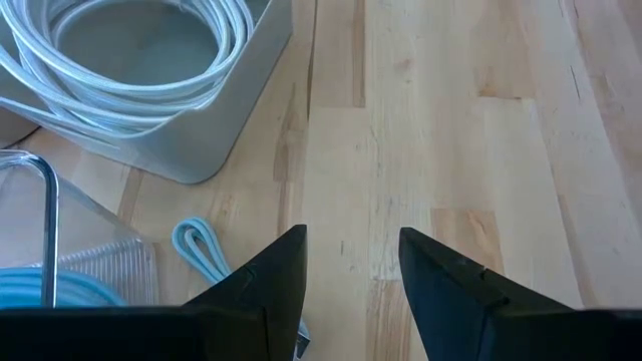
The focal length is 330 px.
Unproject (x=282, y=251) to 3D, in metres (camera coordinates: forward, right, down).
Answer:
(0.086, -0.011, 0.018)

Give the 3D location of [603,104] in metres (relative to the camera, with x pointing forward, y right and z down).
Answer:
(0.246, 0.214, -0.060)

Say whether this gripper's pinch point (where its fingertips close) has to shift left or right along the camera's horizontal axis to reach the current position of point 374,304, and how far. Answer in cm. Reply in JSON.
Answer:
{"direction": "right", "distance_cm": 2.1}

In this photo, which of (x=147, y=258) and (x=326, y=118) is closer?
(x=147, y=258)

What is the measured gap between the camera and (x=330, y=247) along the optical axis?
0.214 meters

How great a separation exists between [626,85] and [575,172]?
94 mm

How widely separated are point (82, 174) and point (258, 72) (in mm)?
152

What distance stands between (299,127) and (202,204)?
3.56 inches

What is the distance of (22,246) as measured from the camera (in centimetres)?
22.2

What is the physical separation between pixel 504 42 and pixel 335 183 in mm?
192

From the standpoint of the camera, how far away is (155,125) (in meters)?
0.191

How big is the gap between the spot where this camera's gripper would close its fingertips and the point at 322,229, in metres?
0.110

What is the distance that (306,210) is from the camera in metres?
0.224

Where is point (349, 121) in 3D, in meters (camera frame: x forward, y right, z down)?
(0.249, 0.020, -0.047)

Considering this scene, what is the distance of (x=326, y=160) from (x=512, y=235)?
0.134 meters

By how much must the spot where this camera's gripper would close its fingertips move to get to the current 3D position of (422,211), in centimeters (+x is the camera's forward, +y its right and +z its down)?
(11.1, 5.7, 0.0)

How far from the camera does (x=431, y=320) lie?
0.081 metres

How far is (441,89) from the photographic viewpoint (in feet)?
0.843

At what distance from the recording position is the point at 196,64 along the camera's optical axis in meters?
0.273

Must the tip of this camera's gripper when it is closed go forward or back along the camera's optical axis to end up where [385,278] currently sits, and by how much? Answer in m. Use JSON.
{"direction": "forward", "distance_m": 0.095}

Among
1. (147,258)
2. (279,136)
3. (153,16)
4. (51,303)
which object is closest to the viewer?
(51,303)

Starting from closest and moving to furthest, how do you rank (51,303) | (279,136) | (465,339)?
1. (465,339)
2. (51,303)
3. (279,136)

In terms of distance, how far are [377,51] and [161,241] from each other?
22.4 centimetres

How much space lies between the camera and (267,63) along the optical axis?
0.835ft

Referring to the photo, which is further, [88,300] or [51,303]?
[88,300]

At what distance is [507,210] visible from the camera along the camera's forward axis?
0.716 feet

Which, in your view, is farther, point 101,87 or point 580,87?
point 580,87
